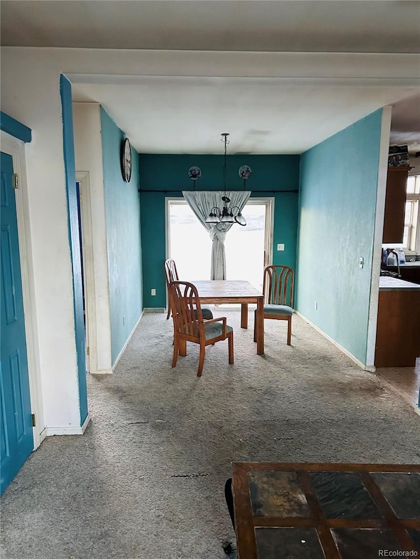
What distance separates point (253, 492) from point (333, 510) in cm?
25

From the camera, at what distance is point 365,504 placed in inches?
45.3

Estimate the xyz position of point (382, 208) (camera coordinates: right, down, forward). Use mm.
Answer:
(1632, -671, 3398)

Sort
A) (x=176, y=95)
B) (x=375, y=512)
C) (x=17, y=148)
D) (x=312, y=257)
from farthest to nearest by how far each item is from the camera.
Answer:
1. (x=312, y=257)
2. (x=176, y=95)
3. (x=17, y=148)
4. (x=375, y=512)

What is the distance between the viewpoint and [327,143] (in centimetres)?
463

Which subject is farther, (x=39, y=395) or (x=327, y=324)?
(x=327, y=324)

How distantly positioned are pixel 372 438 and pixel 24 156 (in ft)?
9.61

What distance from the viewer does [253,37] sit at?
209 cm

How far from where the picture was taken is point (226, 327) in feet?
12.0

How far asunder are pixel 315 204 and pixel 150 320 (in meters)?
2.98

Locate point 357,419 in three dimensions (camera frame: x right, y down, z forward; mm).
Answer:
(1114, 1053, 2701)

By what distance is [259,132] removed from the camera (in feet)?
14.2

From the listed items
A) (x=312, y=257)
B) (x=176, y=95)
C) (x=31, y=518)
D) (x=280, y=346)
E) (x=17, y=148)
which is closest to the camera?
(x=31, y=518)

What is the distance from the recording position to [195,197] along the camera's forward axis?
579 centimetres

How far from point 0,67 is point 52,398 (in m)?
2.14

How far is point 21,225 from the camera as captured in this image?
86.5 inches

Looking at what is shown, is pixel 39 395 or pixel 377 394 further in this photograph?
pixel 377 394

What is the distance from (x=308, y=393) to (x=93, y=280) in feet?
7.28

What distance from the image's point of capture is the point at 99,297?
11.3 ft

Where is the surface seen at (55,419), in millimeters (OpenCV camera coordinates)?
(-1069, 967, 2482)

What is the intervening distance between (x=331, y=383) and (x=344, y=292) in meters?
1.20

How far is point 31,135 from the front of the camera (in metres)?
2.22

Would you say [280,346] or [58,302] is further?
[280,346]
